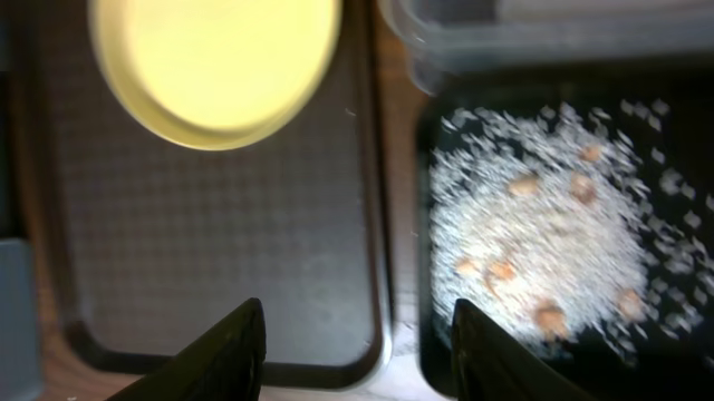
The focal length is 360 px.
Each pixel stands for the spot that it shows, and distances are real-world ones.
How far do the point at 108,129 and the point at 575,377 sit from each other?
0.393 meters

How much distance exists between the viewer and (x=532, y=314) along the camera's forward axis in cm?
23.4

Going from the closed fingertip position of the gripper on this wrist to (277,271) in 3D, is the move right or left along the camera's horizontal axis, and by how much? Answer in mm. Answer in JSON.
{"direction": "left", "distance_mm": 58}

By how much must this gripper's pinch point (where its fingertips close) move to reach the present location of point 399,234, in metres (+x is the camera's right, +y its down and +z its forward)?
(0.032, -0.010, 0.157)

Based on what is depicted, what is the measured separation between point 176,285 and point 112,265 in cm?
6.7

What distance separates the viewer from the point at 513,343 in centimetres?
7.1

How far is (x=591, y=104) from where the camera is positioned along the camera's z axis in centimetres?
21.4

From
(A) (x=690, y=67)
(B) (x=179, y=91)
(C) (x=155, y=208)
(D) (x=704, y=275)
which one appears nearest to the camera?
(A) (x=690, y=67)

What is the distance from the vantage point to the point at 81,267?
12.68 inches

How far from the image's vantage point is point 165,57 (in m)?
0.272

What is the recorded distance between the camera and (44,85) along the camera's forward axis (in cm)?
30.6

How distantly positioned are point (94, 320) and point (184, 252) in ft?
0.408

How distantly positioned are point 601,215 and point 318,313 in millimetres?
201

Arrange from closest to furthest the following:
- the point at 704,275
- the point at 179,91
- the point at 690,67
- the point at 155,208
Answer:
1. the point at 690,67
2. the point at 704,275
3. the point at 179,91
4. the point at 155,208

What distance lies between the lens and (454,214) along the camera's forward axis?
0.789 ft

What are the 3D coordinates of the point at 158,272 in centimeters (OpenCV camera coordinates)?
(-16.4, 6.2, 30.3)

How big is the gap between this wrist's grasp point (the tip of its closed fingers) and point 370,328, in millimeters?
180

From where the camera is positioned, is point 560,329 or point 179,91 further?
point 179,91

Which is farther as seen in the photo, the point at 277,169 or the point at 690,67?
the point at 277,169

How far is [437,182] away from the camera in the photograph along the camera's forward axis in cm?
24.1

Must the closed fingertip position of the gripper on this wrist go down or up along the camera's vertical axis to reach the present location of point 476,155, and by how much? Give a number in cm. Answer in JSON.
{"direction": "up", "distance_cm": 6.3}

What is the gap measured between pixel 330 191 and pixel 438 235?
81 mm

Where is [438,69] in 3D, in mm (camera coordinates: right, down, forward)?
(54, -81, 227)

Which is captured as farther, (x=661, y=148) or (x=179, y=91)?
(x=179, y=91)

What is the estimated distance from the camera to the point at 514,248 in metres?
0.230

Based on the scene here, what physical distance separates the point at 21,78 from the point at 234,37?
8.23 inches

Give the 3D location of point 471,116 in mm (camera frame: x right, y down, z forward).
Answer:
(75, -53, 230)
